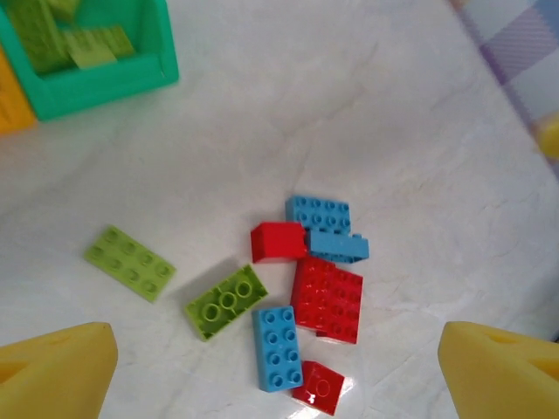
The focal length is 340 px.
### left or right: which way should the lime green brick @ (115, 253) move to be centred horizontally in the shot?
right

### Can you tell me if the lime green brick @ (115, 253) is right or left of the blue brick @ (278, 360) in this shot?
left

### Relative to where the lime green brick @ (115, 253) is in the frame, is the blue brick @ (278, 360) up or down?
down

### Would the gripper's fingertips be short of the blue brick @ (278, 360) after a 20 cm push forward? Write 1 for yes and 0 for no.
0

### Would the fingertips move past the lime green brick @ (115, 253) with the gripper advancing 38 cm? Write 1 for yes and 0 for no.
1

